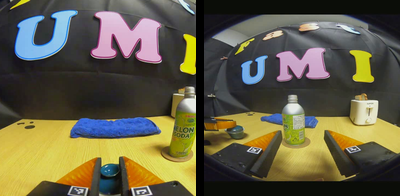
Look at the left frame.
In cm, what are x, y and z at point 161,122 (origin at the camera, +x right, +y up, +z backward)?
(29.6, -12.6, -46.7)

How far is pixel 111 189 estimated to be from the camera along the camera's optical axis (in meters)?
0.081

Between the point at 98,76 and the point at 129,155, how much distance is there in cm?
38.6

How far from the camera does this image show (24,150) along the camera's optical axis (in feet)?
0.806

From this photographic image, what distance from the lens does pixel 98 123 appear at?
0.430m

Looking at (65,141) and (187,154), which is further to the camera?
(65,141)

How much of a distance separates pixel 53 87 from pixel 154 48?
534mm

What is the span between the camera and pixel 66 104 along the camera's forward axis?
1.749 feet

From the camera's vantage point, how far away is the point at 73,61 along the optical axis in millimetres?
482

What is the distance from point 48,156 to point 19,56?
0.525 meters

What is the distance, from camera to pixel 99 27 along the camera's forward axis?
45.5 centimetres

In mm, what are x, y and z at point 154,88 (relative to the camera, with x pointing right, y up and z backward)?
(278, 60, -521)

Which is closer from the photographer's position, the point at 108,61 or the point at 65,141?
the point at 65,141

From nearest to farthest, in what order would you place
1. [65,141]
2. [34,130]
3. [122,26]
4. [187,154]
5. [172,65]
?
1. [187,154]
2. [65,141]
3. [34,130]
4. [122,26]
5. [172,65]

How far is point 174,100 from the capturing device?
20.76 inches

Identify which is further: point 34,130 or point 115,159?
point 34,130

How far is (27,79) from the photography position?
487mm

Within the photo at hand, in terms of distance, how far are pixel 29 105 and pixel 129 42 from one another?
61.3 cm

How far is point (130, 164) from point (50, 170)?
17.2 centimetres

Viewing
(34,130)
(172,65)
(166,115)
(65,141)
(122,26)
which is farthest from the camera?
(166,115)

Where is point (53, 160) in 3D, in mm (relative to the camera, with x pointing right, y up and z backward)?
(-110, -159, -215)

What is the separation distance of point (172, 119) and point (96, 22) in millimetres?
684

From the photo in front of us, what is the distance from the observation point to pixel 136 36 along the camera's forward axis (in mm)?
461
